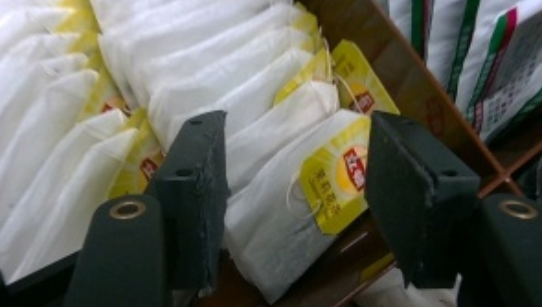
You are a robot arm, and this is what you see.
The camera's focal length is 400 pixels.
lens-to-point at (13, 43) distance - 10.2 centimeters.
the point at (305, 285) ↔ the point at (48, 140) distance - 7.9 centimeters.
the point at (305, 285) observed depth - 11.5 centimeters.
